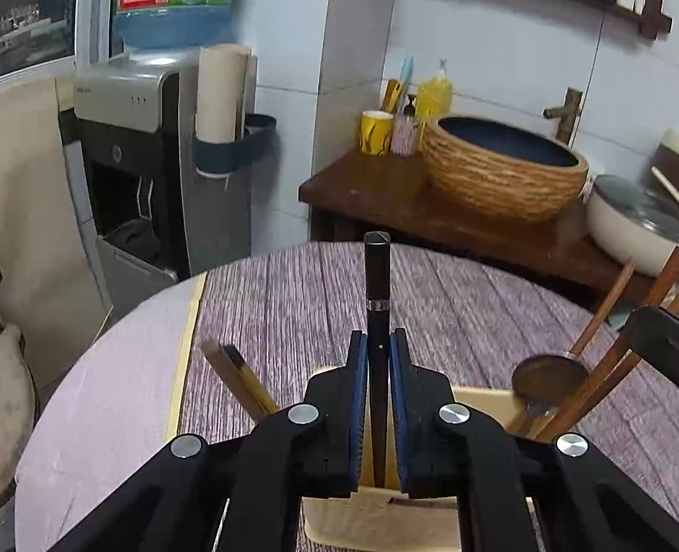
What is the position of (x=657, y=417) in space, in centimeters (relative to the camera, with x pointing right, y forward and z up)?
(39.4, 33.1, -19.5)

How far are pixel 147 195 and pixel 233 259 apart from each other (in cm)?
30.1

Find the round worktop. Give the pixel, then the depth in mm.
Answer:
[285,300], 477 mm

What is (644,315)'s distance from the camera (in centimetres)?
10.8

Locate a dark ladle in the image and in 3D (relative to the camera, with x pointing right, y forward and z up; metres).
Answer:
[549,377], at (0.105, 0.168, -0.054)

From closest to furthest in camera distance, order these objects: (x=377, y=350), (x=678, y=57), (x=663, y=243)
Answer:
(x=377, y=350), (x=663, y=243), (x=678, y=57)

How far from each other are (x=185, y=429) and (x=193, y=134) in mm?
517

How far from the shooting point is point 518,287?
0.539 meters

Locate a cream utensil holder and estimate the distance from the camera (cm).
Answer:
(378, 516), 18.0 cm

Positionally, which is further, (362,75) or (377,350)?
(362,75)

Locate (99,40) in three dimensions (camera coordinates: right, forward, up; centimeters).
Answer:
(-59.4, 64.1, 53.4)

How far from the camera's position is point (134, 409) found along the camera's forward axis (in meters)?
0.322

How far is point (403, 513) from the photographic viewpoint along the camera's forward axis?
0.171 meters

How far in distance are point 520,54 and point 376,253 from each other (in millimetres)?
1026

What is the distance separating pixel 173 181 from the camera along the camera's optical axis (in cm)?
64.5

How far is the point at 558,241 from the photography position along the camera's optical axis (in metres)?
0.672

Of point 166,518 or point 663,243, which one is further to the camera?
point 663,243

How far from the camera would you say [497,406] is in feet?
0.672

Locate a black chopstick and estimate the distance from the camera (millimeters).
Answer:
(378, 300), 111 millimeters

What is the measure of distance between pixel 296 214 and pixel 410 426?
846mm

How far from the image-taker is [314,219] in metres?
0.882
